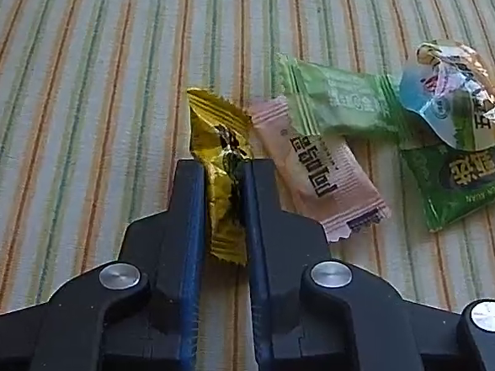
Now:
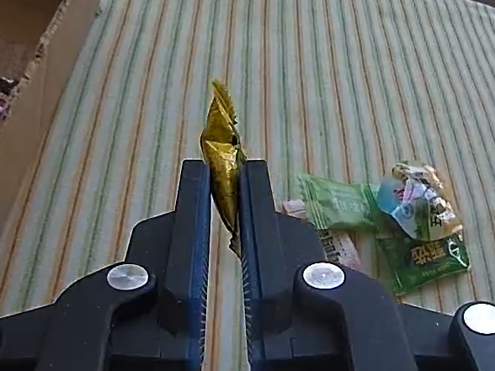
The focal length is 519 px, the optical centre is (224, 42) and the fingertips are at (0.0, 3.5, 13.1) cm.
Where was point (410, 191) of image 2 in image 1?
[444, 80]
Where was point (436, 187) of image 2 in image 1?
[479, 75]
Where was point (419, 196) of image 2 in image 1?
[457, 87]
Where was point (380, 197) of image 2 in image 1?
[403, 90]
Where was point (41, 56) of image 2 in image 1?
out of view
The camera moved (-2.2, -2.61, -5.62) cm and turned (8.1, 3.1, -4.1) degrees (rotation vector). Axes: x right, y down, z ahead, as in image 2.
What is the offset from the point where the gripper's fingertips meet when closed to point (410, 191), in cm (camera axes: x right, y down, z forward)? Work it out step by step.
Same point in image 1: (444, 80)
Lens distortion: too large to triangulate
Depth by eye ~ 19.6 cm
Right of the camera ~ 7.6 cm
Down from the camera ~ 6.1 cm
Offset = (right, down, depth) - fingertips = (7.6, 6.1, 19.6) - (0.0, 3.5, 13.1) = (7.6, 2.6, 6.5) cm
Between the fingers? no
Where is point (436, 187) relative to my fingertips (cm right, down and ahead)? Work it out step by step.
Same point in image 1: (479, 75)
Lens distortion: too large to triangulate
Depth by eye ~ 20.2 cm
Right of the camera ~ 9.1 cm
Down from the camera ~ 6.2 cm
Offset = (right, down, depth) - fingertips = (9.1, 6.2, 20.2) - (0.0, 3.5, 13.1) = (9.1, 2.7, 7.1) cm
Between the fingers? no
